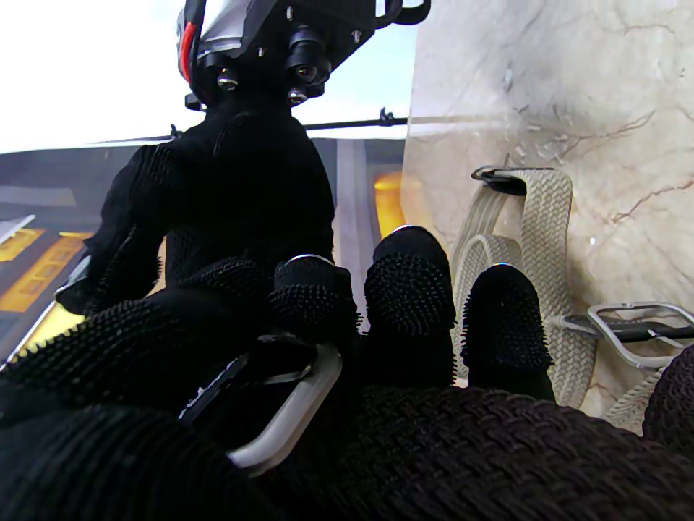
distance camera to the surface at column 67, row 95	1031 mm
distance camera to the surface at column 61, row 273	660 mm
distance camera to the surface at column 613, row 147	257 mm
distance camera to the surface at column 374, row 60	996 mm
distance camera to the surface at column 173, row 124	1047 mm
distance camera to the surface at column 77, row 428	45 mm
the surface at column 225, row 124 camera range	168 mm
3D dist the surface at column 374, row 60 to the surface at column 225, row 124	939 mm
